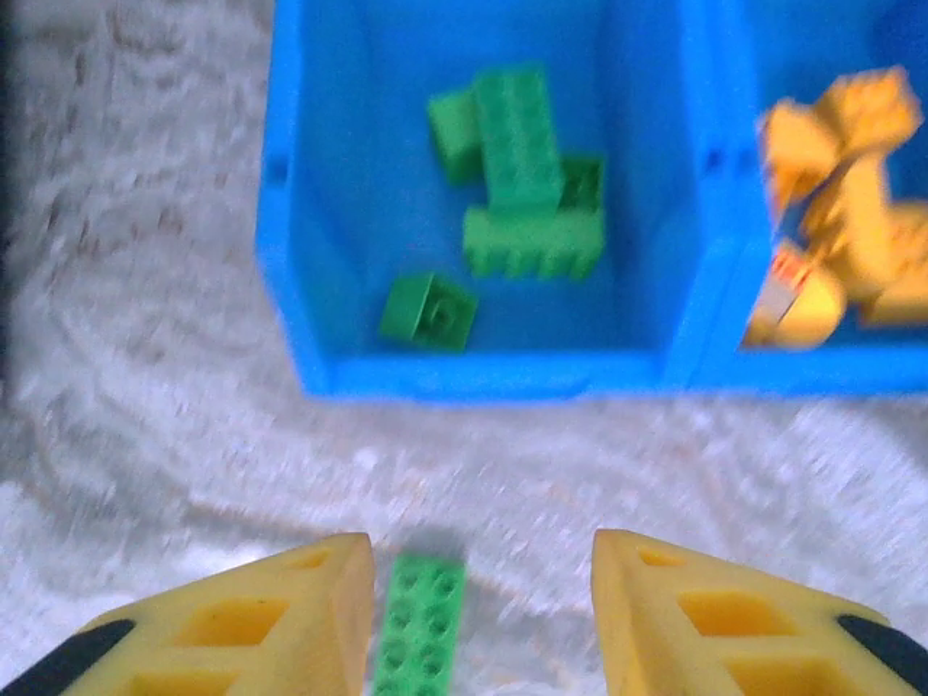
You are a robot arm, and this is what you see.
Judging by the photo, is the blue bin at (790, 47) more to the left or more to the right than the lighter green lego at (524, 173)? right
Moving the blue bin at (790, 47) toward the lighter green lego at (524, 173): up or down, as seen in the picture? down
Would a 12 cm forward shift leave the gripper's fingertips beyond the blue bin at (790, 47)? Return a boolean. false
